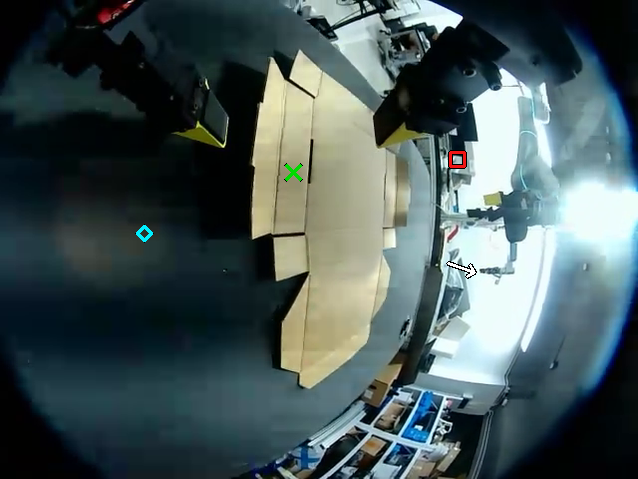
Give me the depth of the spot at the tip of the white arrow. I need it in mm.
2224

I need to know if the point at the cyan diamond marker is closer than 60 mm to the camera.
No.

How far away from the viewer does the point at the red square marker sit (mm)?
2434

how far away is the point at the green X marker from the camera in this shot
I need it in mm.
184

